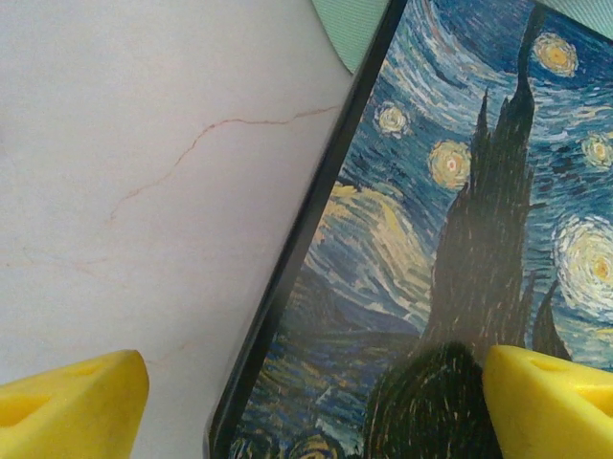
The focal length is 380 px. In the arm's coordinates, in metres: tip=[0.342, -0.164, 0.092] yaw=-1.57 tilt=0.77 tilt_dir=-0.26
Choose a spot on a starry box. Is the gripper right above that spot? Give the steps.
Starry box: at (450, 239)
Spot straight below the gripper: (313, 368)
Offset right in the image ≈ 0.036 m
Offset up in the image ≈ 0.033 m
Image right, in the arm's axes = (cos(yaw), sin(yaw)) = (cos(-1.57), sin(-1.57)) = (0.001, -1.000)
Image up, in the arm's axes = (-sin(yaw), cos(yaw)) = (1.000, 0.001)
Move = offset right · image right + offset up · image up = 0.036 · (0.001, -1.000) + 0.033 · (1.000, 0.001) = (0.033, -0.036) m
Goal = tip + move = (0.342, -0.164) + (0.033, -0.036) = (0.375, -0.200) m
Length of the move = √(0.033² + (-0.036)²) = 0.049 m
Lined up (within 0.02 m)? 0.049 ≥ 0.02, so no
